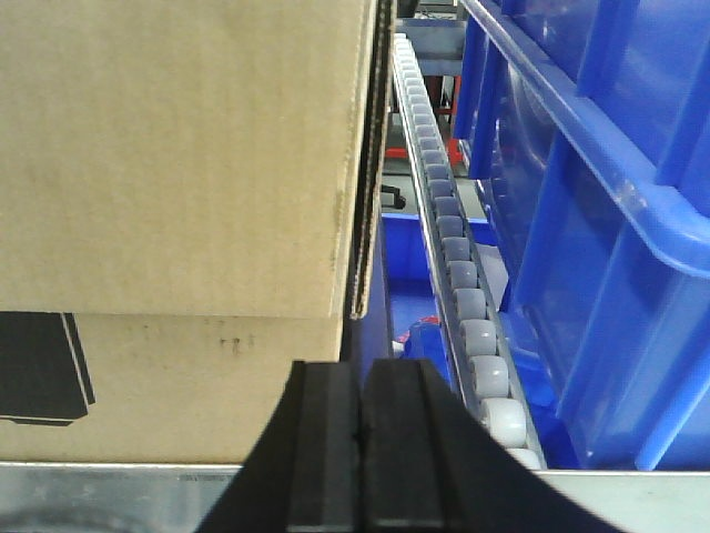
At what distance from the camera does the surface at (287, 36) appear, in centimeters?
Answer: 15.2 cm
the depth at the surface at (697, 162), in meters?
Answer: 0.223 m
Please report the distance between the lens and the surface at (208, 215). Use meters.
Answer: 0.182 m
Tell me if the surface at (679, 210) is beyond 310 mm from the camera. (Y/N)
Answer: N
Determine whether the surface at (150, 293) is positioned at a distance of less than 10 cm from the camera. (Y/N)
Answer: N
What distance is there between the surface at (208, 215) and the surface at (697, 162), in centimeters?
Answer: 19.7 cm
